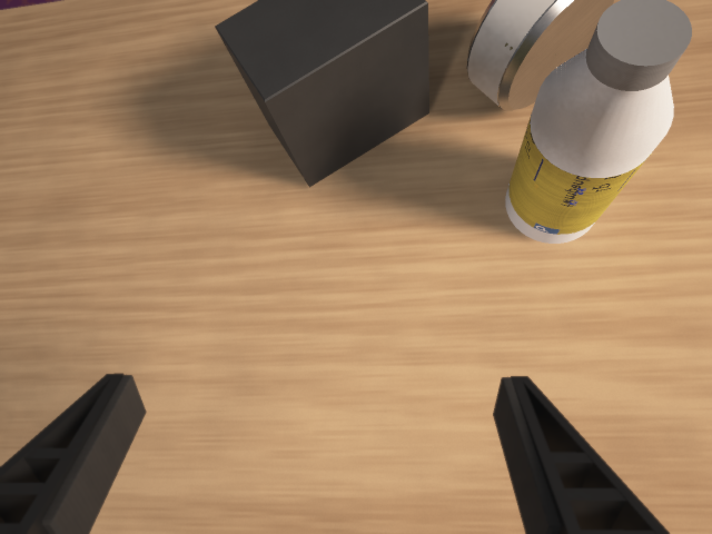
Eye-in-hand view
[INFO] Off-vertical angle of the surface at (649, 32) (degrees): 90 degrees
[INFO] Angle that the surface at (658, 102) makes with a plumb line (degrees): 28 degrees
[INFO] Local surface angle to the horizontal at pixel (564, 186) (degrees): 90 degrees
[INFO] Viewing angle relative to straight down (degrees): 20 degrees
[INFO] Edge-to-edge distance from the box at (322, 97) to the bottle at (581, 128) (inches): 2.9 in
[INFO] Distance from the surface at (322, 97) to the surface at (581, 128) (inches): 5.1 in
